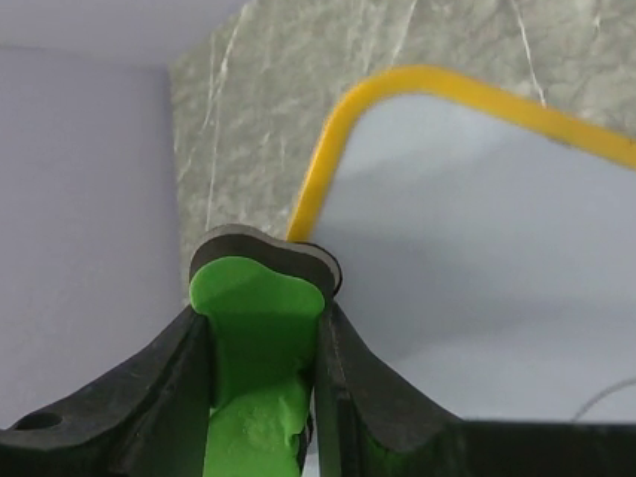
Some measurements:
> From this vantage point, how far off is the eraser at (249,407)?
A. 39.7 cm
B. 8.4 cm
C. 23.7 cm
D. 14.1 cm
D. 14.1 cm
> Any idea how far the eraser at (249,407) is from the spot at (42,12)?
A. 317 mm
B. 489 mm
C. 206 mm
B. 489 mm
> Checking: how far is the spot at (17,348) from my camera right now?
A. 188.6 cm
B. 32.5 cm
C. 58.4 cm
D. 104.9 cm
C. 58.4 cm
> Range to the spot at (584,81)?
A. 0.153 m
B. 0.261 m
B. 0.261 m
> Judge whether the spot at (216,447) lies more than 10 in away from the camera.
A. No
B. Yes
A. No
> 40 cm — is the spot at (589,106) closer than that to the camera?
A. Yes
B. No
A. Yes
